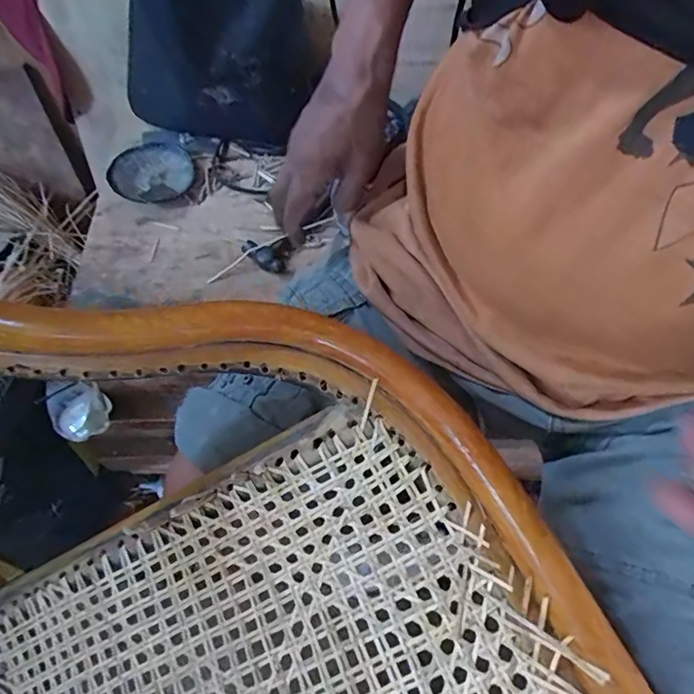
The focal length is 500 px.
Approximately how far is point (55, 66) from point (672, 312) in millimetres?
775

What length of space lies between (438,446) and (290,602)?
0.419ft

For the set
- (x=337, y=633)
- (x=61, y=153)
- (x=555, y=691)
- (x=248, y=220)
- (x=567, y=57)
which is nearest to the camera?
(x=567, y=57)

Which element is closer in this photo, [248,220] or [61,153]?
[248,220]

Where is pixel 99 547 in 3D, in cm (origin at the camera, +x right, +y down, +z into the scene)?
(-17.2, 14.0, 34.5)

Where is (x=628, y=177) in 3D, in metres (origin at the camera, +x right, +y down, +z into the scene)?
(0.131, -0.079, 0.231)

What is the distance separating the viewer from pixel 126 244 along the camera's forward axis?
0.565 meters

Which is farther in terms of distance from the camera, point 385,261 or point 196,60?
point 196,60

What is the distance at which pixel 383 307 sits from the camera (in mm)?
377

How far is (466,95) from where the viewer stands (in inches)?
11.35

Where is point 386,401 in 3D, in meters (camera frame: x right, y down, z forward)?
(0.024, 0.034, 0.308)

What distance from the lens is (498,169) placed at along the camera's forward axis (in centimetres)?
26.9

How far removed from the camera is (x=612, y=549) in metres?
0.309

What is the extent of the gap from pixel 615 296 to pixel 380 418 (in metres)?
0.147

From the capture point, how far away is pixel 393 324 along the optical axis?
38.2 centimetres

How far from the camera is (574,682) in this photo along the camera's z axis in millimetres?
241

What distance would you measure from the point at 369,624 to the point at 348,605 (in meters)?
0.015

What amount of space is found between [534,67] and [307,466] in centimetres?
24.7

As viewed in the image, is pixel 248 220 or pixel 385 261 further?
pixel 248 220

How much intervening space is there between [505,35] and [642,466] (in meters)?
0.262

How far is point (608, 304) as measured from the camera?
26.6 centimetres

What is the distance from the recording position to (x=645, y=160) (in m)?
0.225

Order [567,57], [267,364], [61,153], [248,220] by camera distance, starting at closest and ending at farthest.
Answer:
[567,57] → [267,364] → [248,220] → [61,153]
